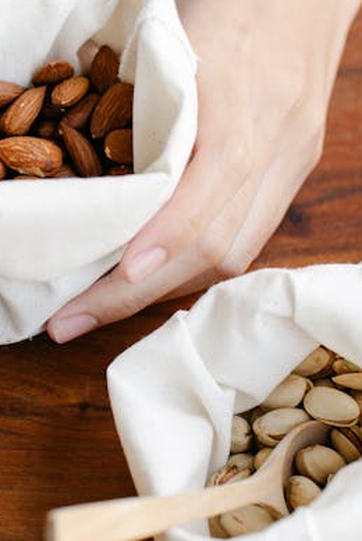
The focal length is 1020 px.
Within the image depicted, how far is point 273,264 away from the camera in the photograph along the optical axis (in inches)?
22.4

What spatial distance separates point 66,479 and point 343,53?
0.33 metres

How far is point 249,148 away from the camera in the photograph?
1.60 ft

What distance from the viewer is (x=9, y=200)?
40 centimetres

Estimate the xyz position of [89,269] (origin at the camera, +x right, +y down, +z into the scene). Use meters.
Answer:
(-0.04, 0.00, 0.46)

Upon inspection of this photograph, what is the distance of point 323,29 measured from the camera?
23.5 inches

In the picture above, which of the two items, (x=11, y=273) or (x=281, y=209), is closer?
(x=11, y=273)

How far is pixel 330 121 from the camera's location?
2.04 ft

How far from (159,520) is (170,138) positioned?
6.1 inches

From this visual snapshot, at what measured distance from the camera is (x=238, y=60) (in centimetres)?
52

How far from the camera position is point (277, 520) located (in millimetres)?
430

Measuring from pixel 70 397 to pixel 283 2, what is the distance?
0.25m

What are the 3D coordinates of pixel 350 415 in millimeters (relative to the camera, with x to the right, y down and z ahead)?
(77, 66, 467)

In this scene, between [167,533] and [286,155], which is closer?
[167,533]

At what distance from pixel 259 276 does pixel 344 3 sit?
0.77 ft

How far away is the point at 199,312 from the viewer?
47 centimetres

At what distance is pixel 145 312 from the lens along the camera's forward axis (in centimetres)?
54

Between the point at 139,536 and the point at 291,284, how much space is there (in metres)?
0.13

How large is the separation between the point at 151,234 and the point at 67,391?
115mm

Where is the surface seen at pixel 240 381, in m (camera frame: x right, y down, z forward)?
(0.03, 0.05, 0.47)

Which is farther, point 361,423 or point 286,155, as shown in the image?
point 286,155
